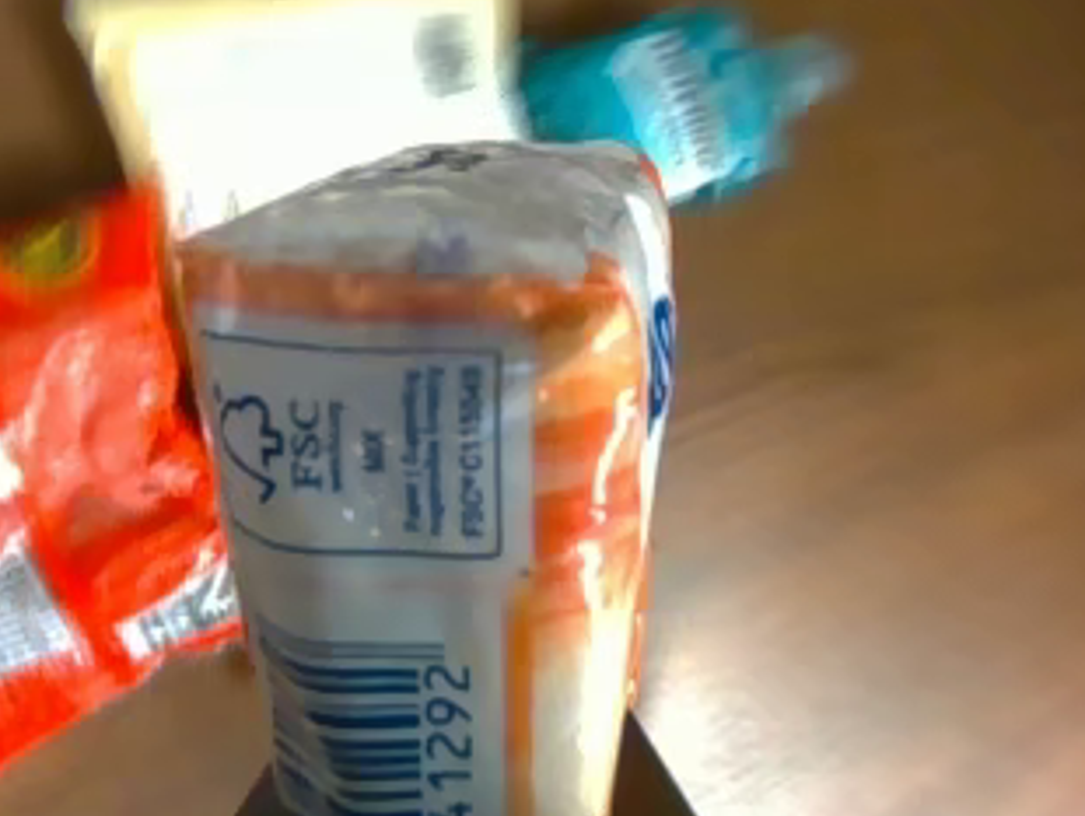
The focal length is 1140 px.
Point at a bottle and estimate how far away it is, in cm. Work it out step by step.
Location: (670, 85)
Opposite edges: (668, 11), (716, 198)
Apparent span = sqrt((716 - 668)**2 + (198 - 11)**2) = 193 px
True span ~ 7.3 cm
Depth = focal length * true span / apparent span = 1140 * 7.3 / 193 = 43.1 cm
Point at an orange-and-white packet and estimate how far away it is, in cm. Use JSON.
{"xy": [428, 309], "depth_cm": 5.2}
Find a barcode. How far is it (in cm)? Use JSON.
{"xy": [344, 681], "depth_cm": 6.0}
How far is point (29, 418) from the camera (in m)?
0.294
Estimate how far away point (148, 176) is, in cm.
33.5
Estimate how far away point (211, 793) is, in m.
0.348
